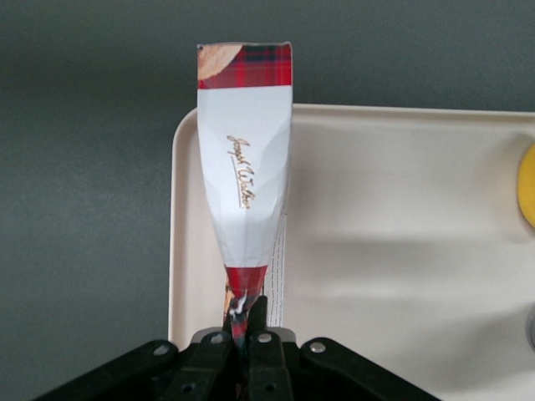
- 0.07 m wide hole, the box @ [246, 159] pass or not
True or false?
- true
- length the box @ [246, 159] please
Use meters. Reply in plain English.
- Approximately 0.109 m.
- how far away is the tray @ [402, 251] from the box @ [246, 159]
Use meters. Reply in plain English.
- 0.181 m
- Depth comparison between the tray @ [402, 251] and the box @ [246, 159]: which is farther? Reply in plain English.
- I'd go with the tray.
